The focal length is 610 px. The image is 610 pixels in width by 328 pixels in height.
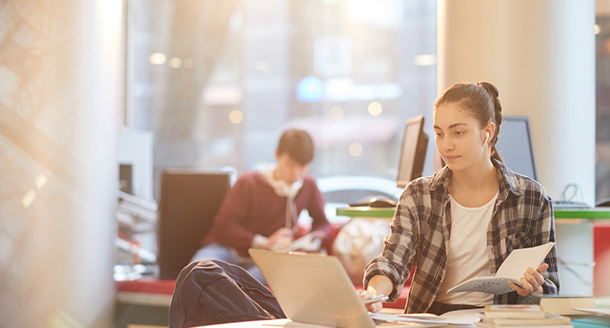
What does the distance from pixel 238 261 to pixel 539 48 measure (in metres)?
2.27

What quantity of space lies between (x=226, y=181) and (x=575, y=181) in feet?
7.87

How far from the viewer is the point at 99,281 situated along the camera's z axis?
378 centimetres

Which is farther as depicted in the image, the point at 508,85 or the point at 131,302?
the point at 131,302

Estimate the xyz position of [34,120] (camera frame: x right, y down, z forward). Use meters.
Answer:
(-1.43, -0.23, 3.25)

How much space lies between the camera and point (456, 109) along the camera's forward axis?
5.84 feet

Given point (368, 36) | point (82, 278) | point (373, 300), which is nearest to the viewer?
point (373, 300)

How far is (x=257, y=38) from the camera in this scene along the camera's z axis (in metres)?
6.76

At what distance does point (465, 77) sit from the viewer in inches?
121

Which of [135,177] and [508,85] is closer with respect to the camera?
[508,85]

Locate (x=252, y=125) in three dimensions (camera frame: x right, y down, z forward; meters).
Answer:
(-0.57, -0.41, 6.62)

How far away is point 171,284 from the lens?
413cm

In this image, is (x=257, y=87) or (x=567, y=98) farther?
(x=257, y=87)

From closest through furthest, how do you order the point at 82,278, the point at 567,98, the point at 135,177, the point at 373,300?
the point at 373,300, the point at 567,98, the point at 82,278, the point at 135,177

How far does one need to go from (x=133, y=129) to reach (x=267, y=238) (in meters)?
3.02

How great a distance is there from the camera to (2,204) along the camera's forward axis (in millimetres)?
3115

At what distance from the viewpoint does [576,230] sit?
2797mm

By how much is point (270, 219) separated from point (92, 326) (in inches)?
52.0

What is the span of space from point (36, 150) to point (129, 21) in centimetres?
355

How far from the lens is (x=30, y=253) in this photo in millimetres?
3203

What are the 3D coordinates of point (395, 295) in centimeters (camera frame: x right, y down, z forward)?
(25, 36, 166)

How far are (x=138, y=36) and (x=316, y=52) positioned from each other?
1983 millimetres

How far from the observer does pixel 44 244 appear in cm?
328
